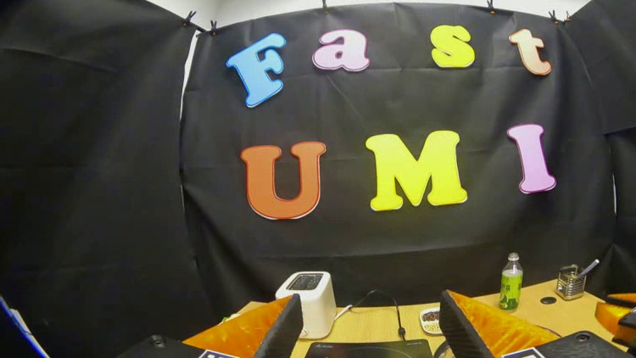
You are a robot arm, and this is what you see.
- How far is pixel (438, 242) from me, looking through this camera?
Options: 415 mm | 1676 mm | 3369 mm | 834 mm
- 834 mm
- In this photo, does pixel (427, 255) lie less than 540 mm from the point the shot was taken from?
Options: No | Yes
- No
- More than 300 mm between the camera and pixel (421, 308)?
Options: No | Yes
- Yes
- From the camera's point of view, which is nearer: pixel (515, 310) or pixel (424, 33)?
Options: pixel (515, 310) | pixel (424, 33)
- pixel (515, 310)
- Find the depth of pixel (305, 76).
Options: 1617 mm | 2632 mm | 993 mm
- 993 mm
- How far off is pixel (374, 81) from whoever took this picture?
Options: 3548 mm | 1832 mm | 946 mm | 489 mm
- 946 mm
